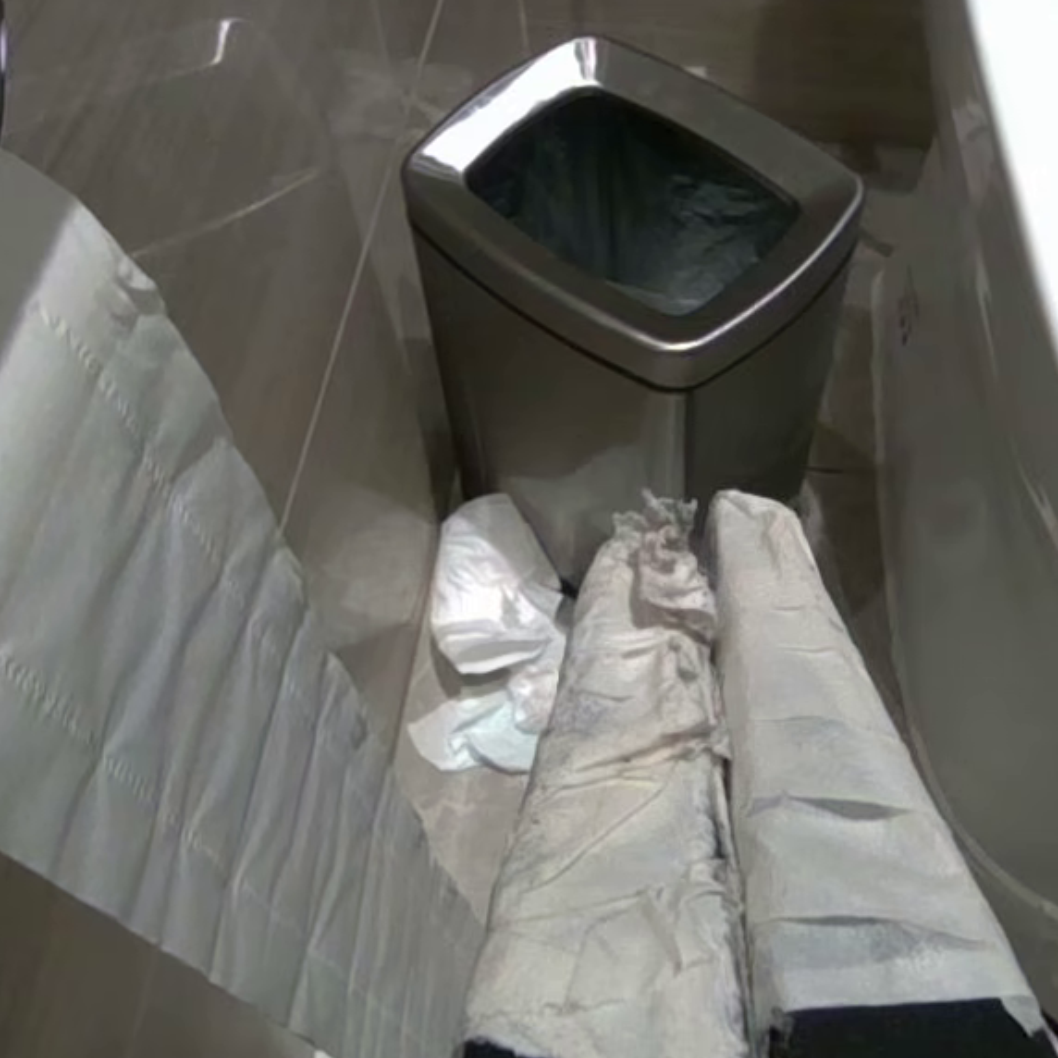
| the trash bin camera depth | 29.9 inches |
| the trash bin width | 10.1 inches |
